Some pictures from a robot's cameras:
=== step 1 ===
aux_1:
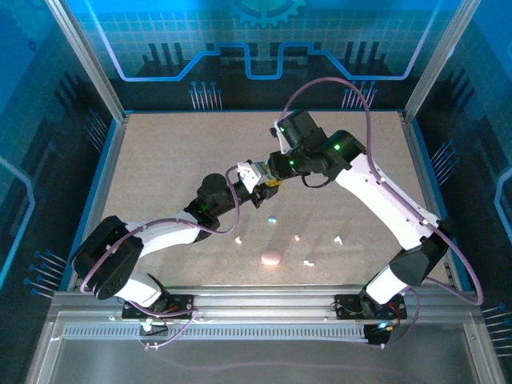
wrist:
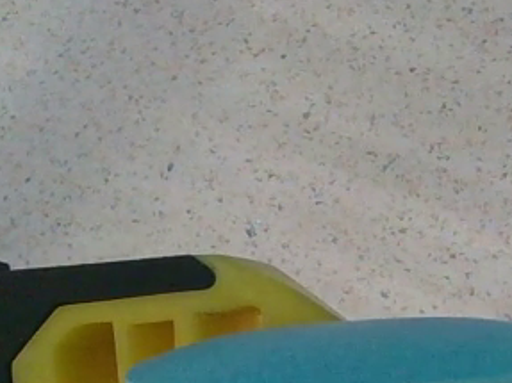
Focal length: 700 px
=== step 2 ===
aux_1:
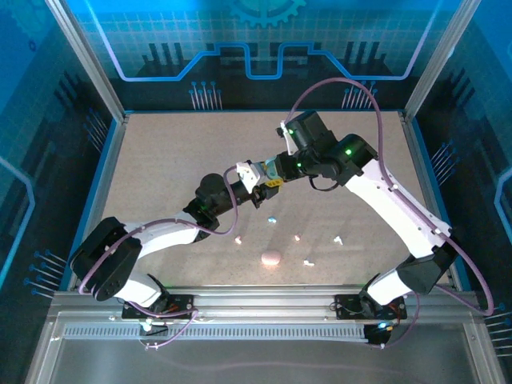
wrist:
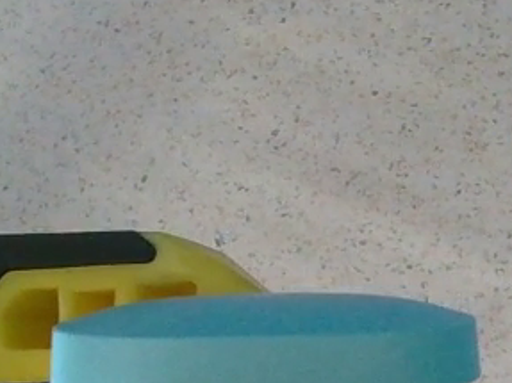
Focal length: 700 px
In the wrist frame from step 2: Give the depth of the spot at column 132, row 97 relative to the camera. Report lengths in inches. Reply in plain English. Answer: The spot at column 132, row 97 is at a depth of 17.9 inches.
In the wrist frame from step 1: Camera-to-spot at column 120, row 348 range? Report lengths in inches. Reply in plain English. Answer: Along the camera's viewing axis, the spot at column 120, row 348 is 4.4 inches out.
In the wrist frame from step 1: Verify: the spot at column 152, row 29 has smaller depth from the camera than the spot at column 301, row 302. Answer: No.
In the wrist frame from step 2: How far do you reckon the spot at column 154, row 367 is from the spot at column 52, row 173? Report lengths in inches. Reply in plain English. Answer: The distance separating the spot at column 154, row 367 and the spot at column 52, row 173 is roughly 15.4 inches.
